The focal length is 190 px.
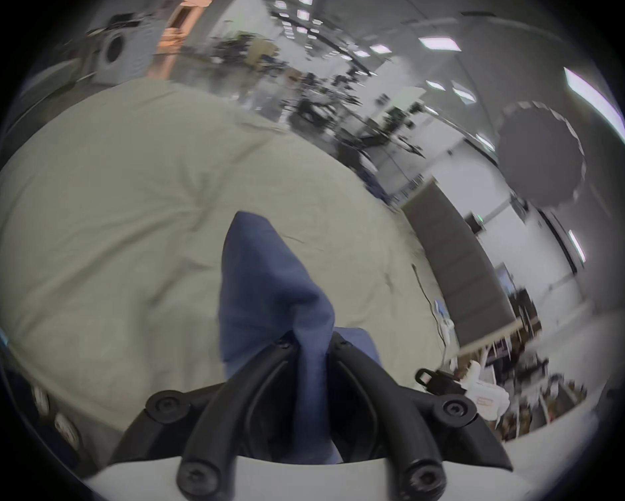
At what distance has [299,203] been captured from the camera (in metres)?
0.528

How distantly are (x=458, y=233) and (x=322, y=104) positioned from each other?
3.833 m

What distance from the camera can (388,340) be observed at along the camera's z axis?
429mm

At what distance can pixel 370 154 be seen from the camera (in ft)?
12.495

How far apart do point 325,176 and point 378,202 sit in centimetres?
43.2

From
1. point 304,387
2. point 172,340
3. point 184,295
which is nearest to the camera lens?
point 304,387

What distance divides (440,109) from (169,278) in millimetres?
9909

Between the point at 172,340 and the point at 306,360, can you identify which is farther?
the point at 172,340

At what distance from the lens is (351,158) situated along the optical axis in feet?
8.038

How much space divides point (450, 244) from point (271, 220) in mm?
1087

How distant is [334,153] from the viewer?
2842 millimetres

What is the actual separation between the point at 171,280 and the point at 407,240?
1084 mm

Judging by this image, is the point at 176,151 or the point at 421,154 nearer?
the point at 176,151

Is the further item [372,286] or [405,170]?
[405,170]

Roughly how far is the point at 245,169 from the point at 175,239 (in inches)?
11.82

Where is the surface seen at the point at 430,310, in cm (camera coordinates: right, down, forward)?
(52.2, 26.3, 70.4)

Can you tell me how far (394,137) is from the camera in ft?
7.057

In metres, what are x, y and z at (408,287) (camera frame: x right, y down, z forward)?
(0.375, 0.146, 0.673)

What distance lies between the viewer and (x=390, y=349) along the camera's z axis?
414 mm

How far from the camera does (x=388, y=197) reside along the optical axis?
1216 mm

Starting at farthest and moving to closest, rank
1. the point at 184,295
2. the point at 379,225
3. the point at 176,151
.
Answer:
the point at 379,225
the point at 176,151
the point at 184,295

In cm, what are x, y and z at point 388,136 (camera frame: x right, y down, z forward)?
(108.5, -164.7, 226.6)

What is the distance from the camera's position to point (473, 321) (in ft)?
2.371
